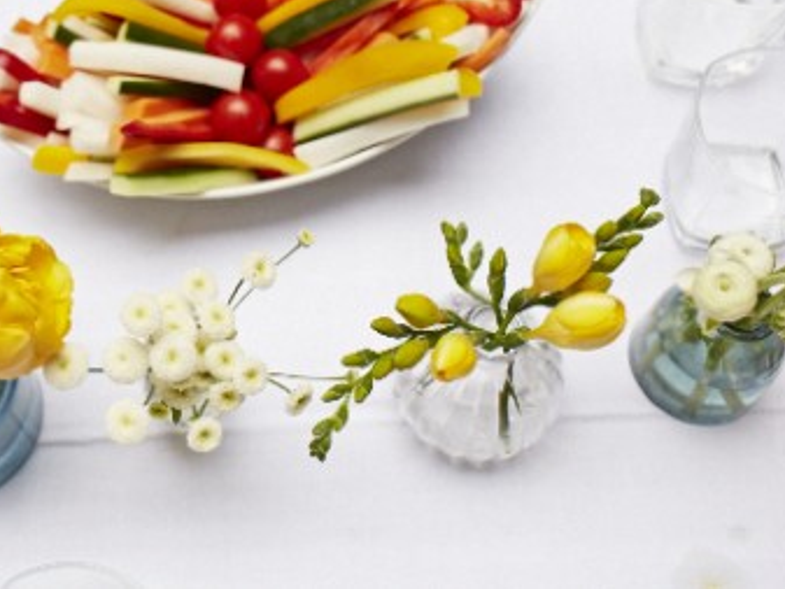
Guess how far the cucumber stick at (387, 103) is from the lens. About 103.5 cm.
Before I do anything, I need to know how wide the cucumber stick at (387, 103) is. 1.5 cm
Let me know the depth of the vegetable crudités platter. Roughly 108.5 cm from the viewpoint.
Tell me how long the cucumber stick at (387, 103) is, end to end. Looks like 10.5 cm.
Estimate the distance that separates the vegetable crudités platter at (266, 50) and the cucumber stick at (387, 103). Around 8.7 cm, point to point.
